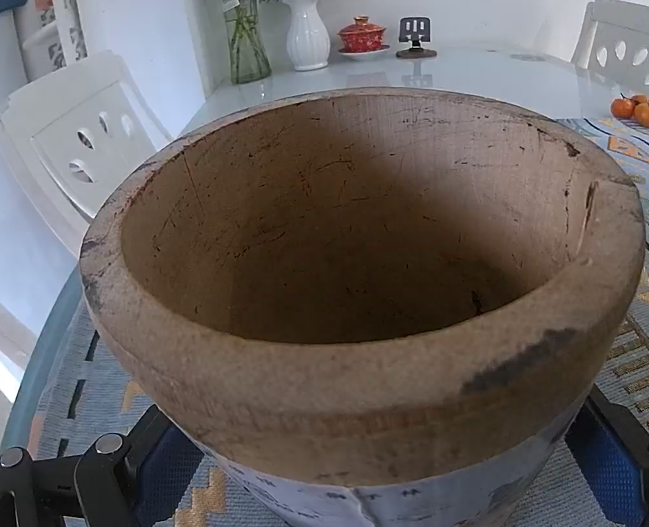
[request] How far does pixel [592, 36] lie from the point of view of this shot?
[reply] Along the camera's viewing axis, pixel [592, 36] is 66.5 centimeters out.
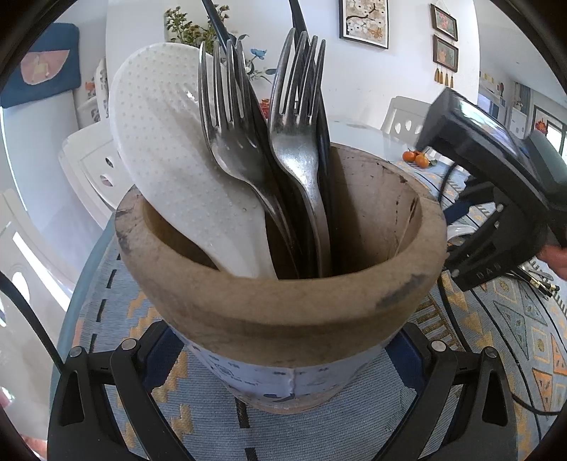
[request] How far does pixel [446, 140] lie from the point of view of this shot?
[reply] Along the camera's viewing axis, pixel [446, 140] is 9.7 centimeters out.
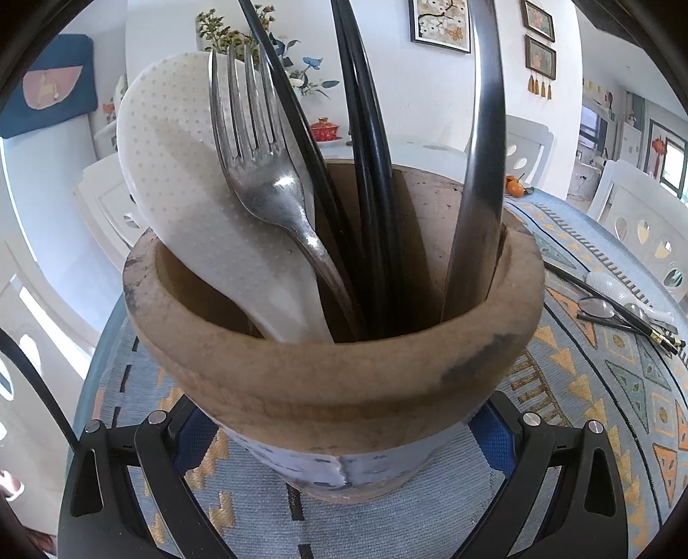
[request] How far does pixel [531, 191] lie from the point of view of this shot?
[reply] Along the camera's viewing axis, pixel [531, 191] is 42.9 centimeters out.
